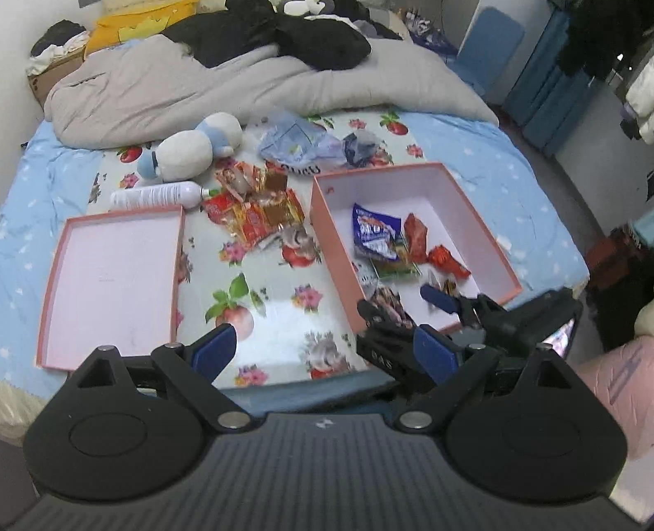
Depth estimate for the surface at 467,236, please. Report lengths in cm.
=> approx. 61.9 cm
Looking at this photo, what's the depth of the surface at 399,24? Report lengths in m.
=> approx. 1.335 m
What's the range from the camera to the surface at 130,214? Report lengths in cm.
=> approx. 57.7 cm
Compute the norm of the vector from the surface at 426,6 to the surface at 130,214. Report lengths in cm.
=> approx. 227.9 cm
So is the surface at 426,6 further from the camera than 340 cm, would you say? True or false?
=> false
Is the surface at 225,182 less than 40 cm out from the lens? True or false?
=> false
